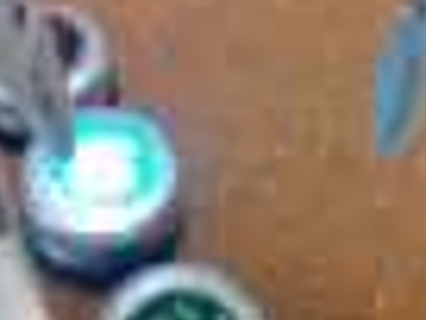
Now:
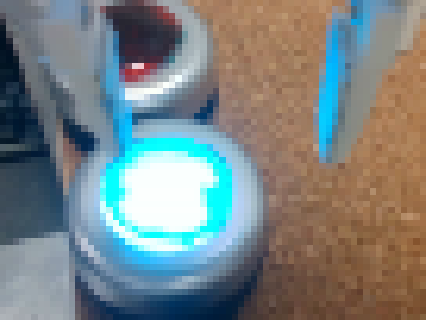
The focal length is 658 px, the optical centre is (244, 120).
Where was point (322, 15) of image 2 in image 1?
[195, 4]
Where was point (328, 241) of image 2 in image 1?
[234, 185]
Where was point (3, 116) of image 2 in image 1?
out of view
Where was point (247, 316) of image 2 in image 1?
[181, 255]
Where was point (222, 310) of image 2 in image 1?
[161, 252]
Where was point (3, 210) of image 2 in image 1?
out of view
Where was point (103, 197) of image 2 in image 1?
[47, 178]
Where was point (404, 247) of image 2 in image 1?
[293, 179]
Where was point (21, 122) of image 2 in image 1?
out of view
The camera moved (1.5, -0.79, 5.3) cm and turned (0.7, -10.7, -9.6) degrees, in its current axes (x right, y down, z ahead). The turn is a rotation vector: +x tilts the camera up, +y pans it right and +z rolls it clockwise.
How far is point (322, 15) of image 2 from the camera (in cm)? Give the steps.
In image 1: (195, 4)
Lens distortion: small
Corrected for the turn = (195, 4) rotated by (-0.7, 10.7, 9.6) degrees = (337, 15)
Parallax in x = 337 - 322 = 15 px
Pixels from centre = 337 - 244 = 93 px
Depth = (focal length * move right - pixels from centre * move ahead) / parallax = (658 * 1.5 - 93 * 5.3) / 15 = (987 - 492.9) / 15 = 494.1 / 15 = 32.9 cm
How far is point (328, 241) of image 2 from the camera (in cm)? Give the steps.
In image 1: (234, 185)
Lens distortion: small
Corrected for the turn = (234, 185) rotated by (-0.7, 10.7, 9.6) degrees = (346, 202)
Parallax in y = 202 - 241 = -39 px
Pixels from centre = 202 - 120 = 82 px
Depth = (focal length * move down - pixels from centre * move ahead) / parallax = (658 * (-0.79) - 82 * 5.3) / (-39) = (-519.82 - 434.6) / (-39) = -954.42 / (-39) = 24.5 cm
